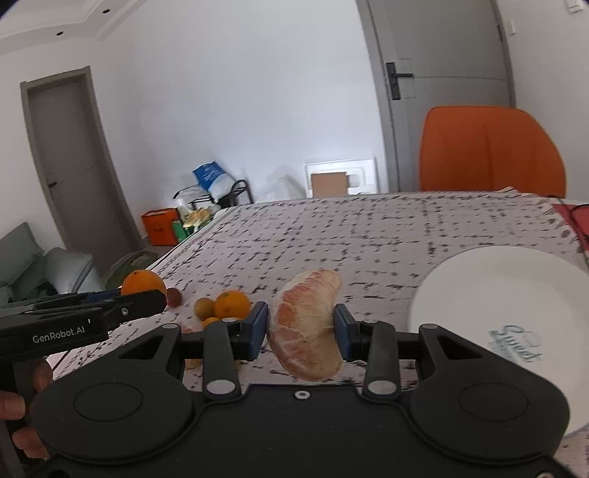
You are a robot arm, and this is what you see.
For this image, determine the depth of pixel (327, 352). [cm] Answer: Maybe 11.1 cm.
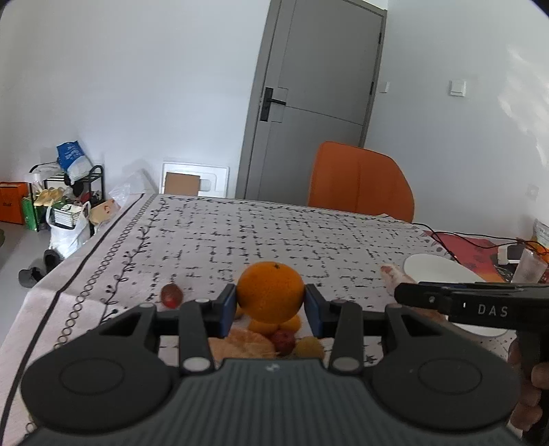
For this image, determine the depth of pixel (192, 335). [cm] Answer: Maybe 7.3 cm.
